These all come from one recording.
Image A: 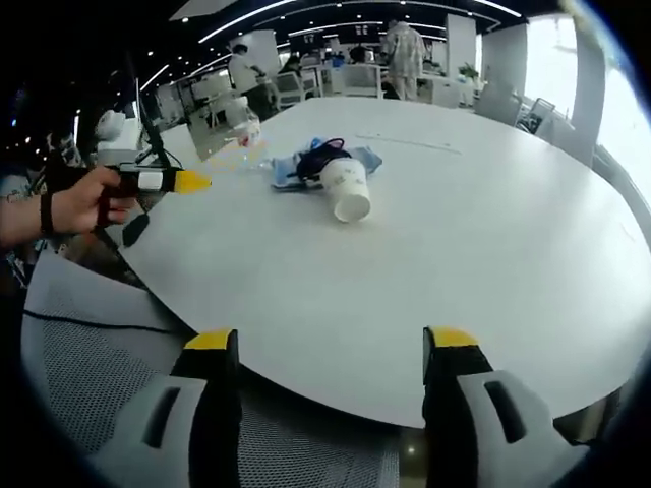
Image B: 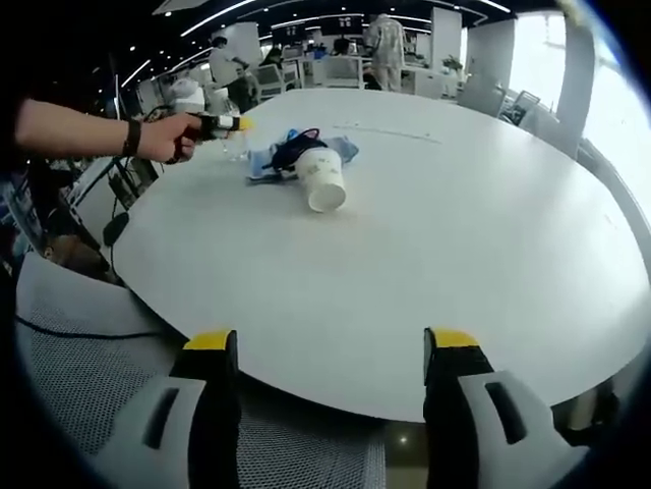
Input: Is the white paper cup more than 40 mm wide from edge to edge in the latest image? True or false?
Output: true
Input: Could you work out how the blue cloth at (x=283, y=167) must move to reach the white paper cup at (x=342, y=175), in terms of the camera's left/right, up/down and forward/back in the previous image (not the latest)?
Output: right: 112 mm, down: 58 mm, back: 123 mm
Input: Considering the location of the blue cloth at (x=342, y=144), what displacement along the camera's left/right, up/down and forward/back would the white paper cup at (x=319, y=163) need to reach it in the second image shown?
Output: right: 39 mm, up: 84 mm, forward: 114 mm
